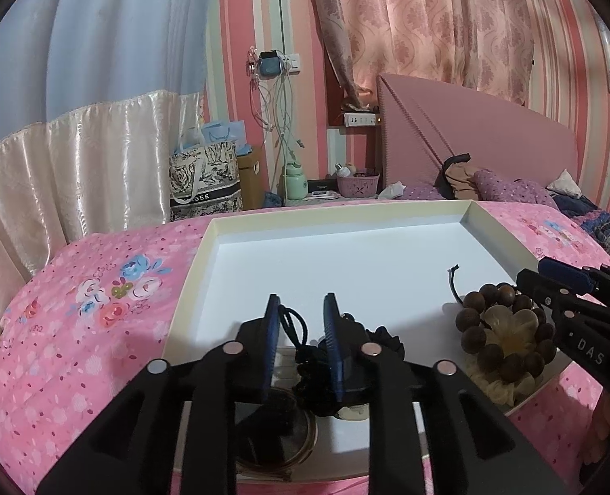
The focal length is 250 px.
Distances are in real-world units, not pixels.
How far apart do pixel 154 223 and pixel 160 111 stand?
0.947 feet

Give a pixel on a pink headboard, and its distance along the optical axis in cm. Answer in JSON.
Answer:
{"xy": [463, 133], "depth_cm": 96.4}

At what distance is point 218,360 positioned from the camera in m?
0.071

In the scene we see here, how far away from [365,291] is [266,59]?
1.064 meters

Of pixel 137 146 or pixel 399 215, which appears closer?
pixel 399 215

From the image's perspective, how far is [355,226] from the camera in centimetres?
28.1

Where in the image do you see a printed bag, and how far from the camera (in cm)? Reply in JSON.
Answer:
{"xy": [206, 181], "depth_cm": 69.6}

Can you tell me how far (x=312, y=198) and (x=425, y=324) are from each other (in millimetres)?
994

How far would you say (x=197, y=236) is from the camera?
293 millimetres

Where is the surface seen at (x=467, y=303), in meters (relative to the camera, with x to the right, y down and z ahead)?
(0.126, 0.044, 0.160)

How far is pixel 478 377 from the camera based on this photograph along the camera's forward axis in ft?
0.383

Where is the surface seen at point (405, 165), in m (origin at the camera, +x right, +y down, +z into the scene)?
(0.452, -0.365, 1.017)

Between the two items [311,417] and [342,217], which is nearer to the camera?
[311,417]

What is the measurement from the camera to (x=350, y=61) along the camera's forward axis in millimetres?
834

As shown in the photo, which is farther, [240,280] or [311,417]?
[240,280]

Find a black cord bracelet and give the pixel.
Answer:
(301,347)

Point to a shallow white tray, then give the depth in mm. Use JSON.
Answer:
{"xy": [204, 262], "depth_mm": 222}

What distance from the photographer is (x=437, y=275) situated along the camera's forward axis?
0.216 m

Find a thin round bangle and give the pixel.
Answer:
(285,460)

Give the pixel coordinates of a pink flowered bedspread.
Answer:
(79, 327)

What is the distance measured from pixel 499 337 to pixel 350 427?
11.8 cm

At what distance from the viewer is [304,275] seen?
0.229 metres

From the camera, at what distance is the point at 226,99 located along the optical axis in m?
0.938
